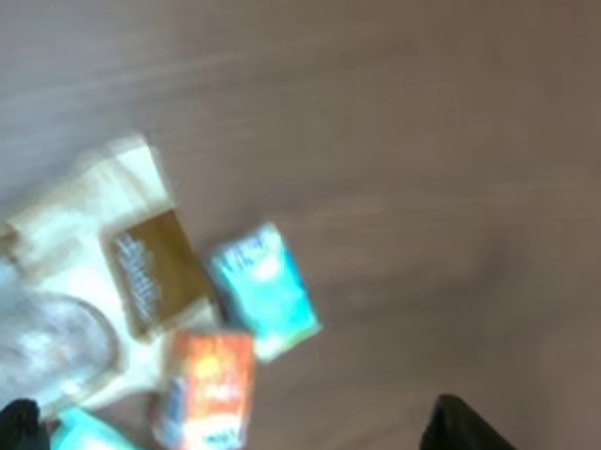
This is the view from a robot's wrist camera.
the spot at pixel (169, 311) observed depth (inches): 14.7
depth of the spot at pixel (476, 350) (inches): 21.1
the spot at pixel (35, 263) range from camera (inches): 12.8
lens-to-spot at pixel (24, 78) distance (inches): 13.5
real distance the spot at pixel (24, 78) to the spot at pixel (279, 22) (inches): 7.0
